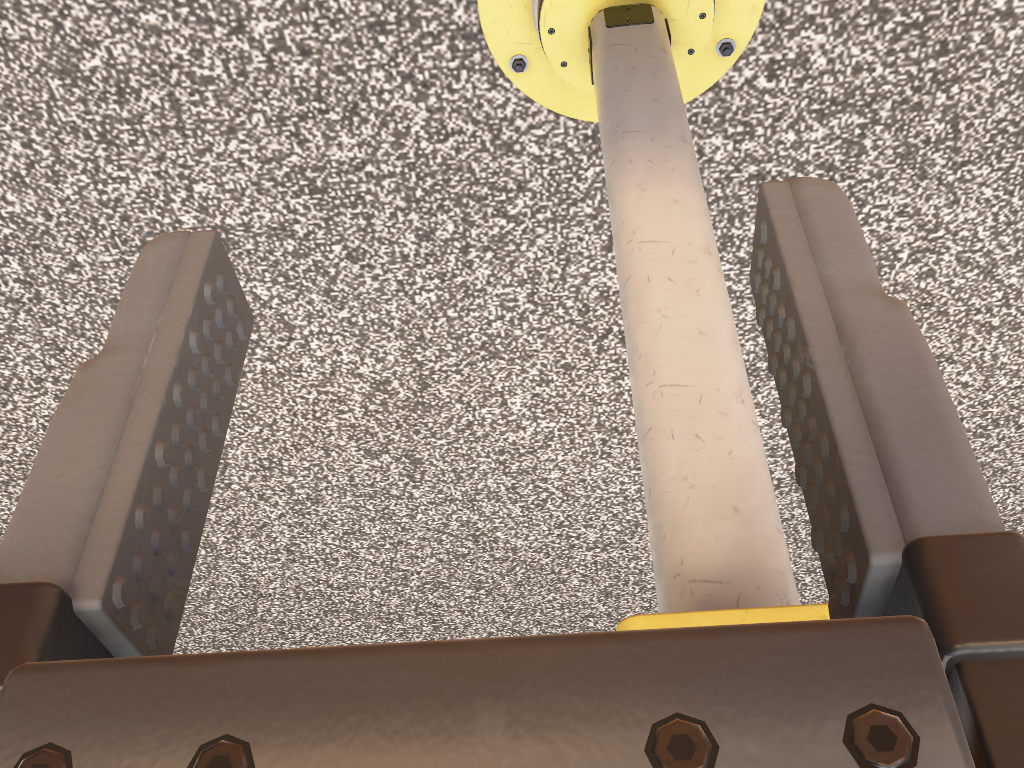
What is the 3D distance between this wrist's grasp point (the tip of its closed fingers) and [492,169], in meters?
1.349

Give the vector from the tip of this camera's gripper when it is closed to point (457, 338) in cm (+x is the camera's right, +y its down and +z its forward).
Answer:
(-9.4, -6.3, 158.1)

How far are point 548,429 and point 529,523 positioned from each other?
0.332 meters

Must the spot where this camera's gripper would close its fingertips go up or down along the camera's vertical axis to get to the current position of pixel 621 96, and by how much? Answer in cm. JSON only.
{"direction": "up", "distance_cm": 28.3}

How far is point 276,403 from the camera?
72.30 inches

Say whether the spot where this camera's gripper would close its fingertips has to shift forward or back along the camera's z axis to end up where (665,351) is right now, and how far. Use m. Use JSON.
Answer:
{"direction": "forward", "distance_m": 0.634}

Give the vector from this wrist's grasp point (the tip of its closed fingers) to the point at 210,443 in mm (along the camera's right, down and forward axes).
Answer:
(-33, 25, -13)

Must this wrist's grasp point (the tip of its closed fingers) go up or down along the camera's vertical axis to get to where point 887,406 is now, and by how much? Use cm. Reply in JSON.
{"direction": "down", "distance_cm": 2.0}

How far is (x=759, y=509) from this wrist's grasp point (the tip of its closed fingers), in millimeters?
567

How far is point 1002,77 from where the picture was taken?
4.387 feet

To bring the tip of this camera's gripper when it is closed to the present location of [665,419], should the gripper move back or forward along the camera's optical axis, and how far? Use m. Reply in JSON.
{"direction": "forward", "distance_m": 0.590}

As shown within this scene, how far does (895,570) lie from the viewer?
85mm

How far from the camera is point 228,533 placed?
2.167m

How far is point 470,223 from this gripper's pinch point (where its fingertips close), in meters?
1.411

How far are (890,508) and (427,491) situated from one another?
199.0cm

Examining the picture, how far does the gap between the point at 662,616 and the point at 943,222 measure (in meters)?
1.304

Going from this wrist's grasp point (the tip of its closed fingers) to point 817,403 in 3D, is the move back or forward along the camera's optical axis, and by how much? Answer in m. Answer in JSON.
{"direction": "back", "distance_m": 0.030}

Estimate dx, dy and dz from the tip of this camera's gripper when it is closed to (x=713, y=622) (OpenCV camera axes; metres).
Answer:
(0.092, 0.123, 0.300)

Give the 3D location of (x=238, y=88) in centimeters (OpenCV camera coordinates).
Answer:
(-37.9, -40.9, 133.9)

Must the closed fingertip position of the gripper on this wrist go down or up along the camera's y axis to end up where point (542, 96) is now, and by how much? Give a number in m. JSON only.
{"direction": "up", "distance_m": 0.370}
